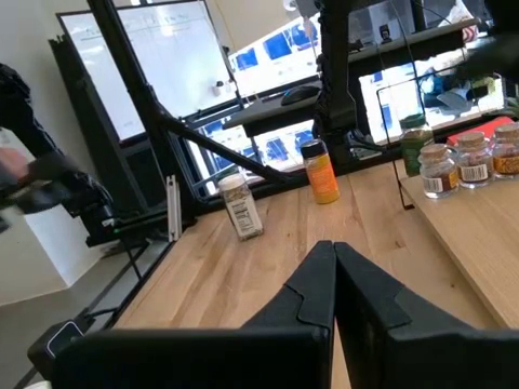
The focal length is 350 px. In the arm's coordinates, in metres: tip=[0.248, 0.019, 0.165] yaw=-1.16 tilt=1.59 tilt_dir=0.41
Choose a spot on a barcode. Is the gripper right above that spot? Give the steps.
Barcode: pixel (475, 173)
Where the gripper would land: below the image
Gap right in the image ~ 0.171 m
Gap up in the image ~ 0.303 m
Image right, in the arm's axes = (cos(yaw), sin(yaw)) = (cos(-1.16), sin(-1.16)) = (0.399, -0.917)
Image up, in the arm's axes = (-sin(yaw), cos(yaw)) = (0.917, 0.399)
Move = gap right * image right + gap up * image up = 0.171 * (0.399, -0.917) + 0.303 * (0.917, 0.399) = (0.346, -0.036) m
New position = tip + move = (0.248, 0.019) + (0.346, -0.036) = (0.594, -0.017) m
Length of the move = sqrt(0.346**2 + (-0.036)**2) = 0.348 m
Lined up (within 0.02 m)? 0.348 >= 0.02, so no
